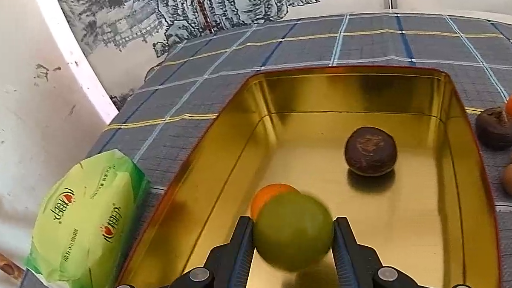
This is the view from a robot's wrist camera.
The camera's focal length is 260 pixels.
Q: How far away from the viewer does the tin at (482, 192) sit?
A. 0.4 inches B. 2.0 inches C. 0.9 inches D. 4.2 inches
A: D
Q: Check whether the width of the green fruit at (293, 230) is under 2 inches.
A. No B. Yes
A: B
